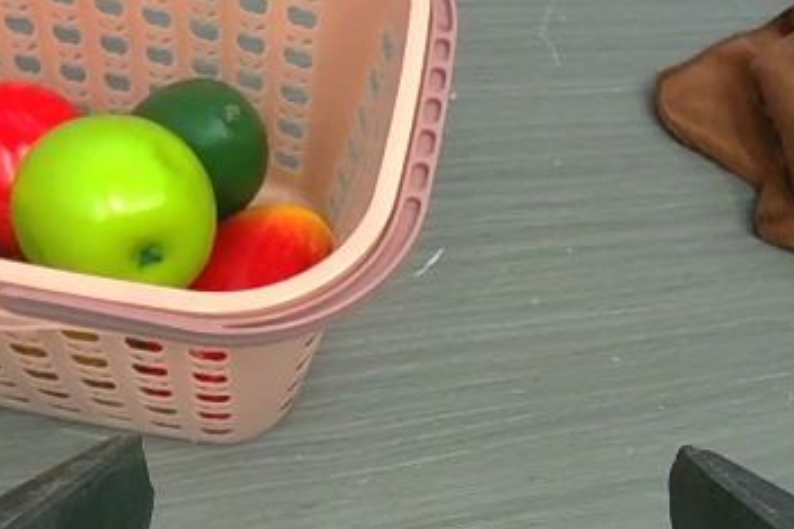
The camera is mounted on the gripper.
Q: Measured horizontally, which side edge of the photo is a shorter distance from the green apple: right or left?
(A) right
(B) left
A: B
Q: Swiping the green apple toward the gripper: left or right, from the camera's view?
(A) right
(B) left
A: A
